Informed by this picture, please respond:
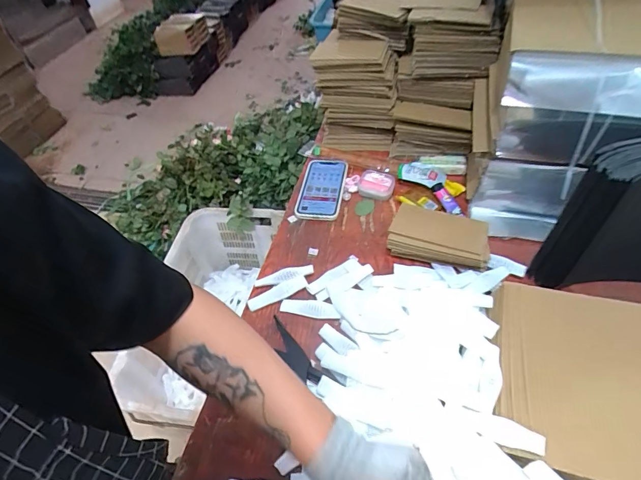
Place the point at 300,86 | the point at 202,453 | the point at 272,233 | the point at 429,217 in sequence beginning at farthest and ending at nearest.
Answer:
the point at 300,86
the point at 272,233
the point at 429,217
the point at 202,453

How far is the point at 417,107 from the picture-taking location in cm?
77.2

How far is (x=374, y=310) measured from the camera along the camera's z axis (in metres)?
0.535

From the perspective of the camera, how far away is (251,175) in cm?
194.2

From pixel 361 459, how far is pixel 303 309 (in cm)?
25.5

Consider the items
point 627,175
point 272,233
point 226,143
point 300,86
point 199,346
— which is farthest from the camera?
point 300,86

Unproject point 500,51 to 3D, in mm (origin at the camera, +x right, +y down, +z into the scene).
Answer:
(309, -324, 672)

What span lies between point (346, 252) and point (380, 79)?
0.345m

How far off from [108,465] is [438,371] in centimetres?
34.4

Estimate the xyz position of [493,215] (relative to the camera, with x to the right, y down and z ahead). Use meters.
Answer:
(0.292, -0.042, 0.661)

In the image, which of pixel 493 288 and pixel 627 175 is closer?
pixel 627 175

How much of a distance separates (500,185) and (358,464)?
511 mm

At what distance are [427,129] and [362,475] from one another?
1.928 ft

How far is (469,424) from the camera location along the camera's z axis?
0.398 metres

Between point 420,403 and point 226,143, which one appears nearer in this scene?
point 420,403

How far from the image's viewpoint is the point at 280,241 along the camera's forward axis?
0.671m

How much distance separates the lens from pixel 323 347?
518 mm

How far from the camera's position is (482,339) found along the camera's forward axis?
472mm

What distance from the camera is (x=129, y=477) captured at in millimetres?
249

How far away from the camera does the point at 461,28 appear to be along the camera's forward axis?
0.682 m

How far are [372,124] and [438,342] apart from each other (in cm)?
47.0

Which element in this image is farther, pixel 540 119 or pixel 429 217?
pixel 429 217

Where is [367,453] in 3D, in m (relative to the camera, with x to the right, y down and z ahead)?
(0.040, 0.183, 0.335)
